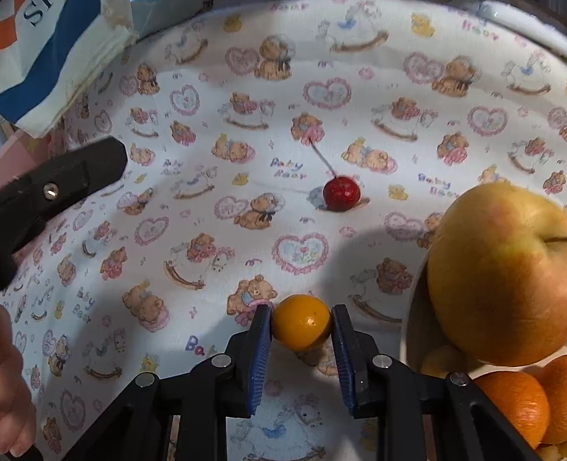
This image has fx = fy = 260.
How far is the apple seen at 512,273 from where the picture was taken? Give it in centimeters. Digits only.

5.8

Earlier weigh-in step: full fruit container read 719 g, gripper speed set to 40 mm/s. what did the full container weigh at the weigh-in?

The full container weighed 719 g.

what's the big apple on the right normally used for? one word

Eating

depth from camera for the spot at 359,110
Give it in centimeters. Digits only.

18.5

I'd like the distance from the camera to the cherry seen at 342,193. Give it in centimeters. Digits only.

17.4

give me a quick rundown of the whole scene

Black gripper fingers are around a small shiny orange ball-shaped item over a cloth printed with teddy bears and hearts. A small red fruit with a stem lies further back on the cloth. On the right, a container holds a large apple and some orange fruit.

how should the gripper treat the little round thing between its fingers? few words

Gently, don't squeeze hard

